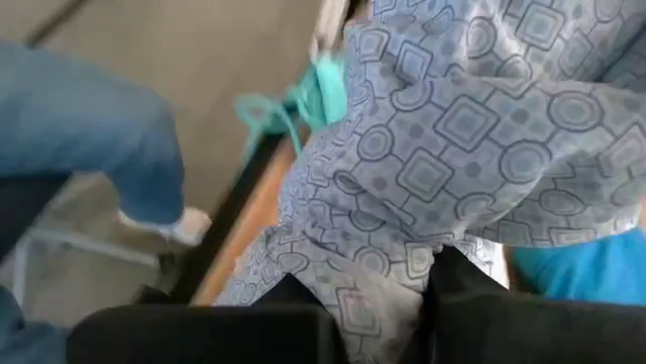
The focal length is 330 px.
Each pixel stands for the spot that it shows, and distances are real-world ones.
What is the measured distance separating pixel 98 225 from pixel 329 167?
1244 millimetres

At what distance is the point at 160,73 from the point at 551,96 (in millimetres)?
1477

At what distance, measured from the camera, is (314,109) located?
262 mm

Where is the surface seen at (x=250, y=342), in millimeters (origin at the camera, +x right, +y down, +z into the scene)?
(-8, 17, 34)

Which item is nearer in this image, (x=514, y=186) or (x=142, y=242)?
(x=514, y=186)

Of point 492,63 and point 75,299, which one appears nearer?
point 492,63

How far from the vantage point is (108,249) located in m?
1.026

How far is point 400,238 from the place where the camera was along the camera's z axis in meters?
0.072

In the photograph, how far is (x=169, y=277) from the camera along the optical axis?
23.6cm

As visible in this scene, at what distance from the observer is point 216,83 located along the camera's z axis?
1.272m

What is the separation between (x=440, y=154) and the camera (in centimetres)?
6.9

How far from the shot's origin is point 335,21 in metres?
0.329

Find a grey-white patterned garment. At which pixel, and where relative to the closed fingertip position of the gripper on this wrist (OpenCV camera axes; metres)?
(454,132), offset (0.016, -0.029, -0.042)

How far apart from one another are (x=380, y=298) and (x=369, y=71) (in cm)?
5.0

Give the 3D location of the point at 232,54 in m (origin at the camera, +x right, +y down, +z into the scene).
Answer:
(-0.389, -0.530, 1.329)

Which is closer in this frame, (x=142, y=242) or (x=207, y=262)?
(x=207, y=262)

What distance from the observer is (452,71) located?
6.9 centimetres

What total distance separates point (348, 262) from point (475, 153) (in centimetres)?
3.5
